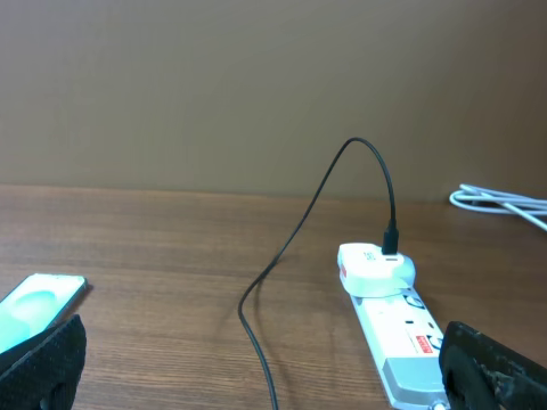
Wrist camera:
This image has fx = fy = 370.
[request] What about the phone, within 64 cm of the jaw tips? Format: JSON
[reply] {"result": true}
